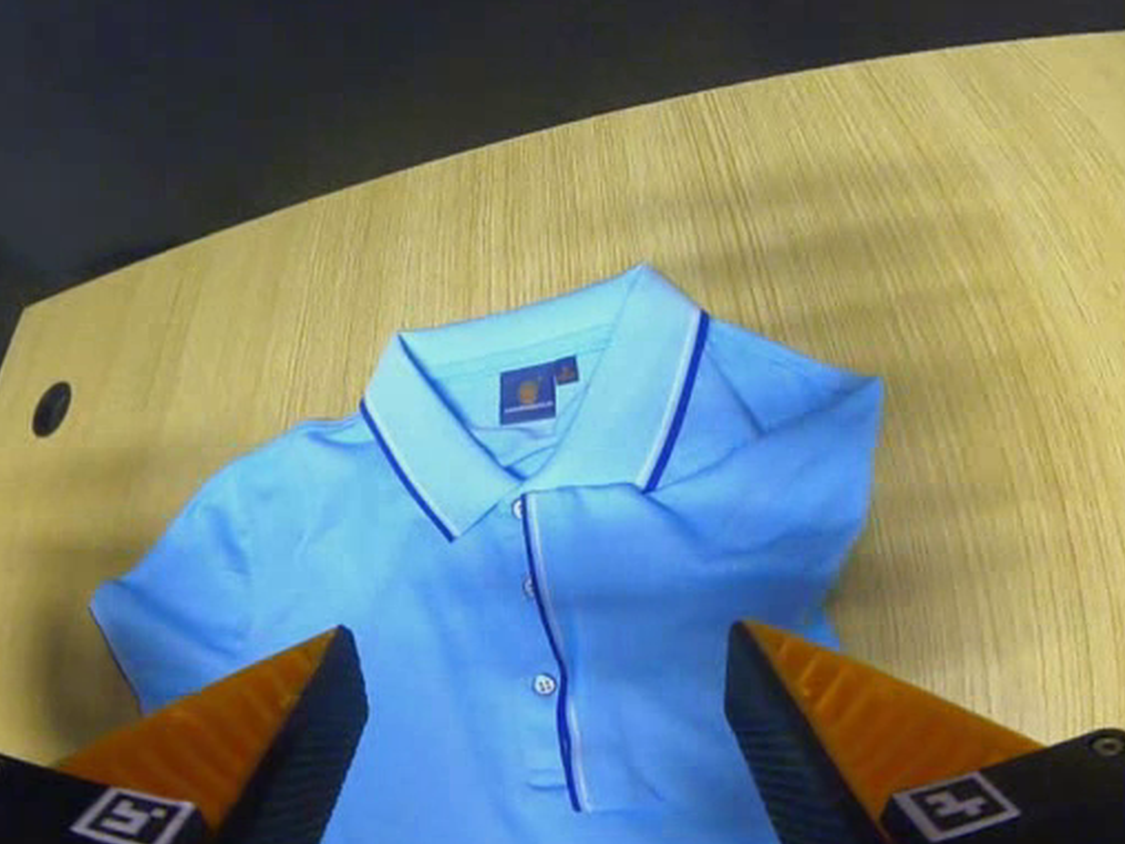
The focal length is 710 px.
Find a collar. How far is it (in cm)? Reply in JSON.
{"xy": [634, 397], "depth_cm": 30.9}
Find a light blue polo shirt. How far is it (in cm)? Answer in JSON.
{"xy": [583, 486], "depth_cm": 29.1}
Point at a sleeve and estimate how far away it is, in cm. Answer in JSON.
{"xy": [171, 614], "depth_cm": 33.8}
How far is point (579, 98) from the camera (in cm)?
42.2
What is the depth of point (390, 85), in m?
0.392
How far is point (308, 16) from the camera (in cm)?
32.3
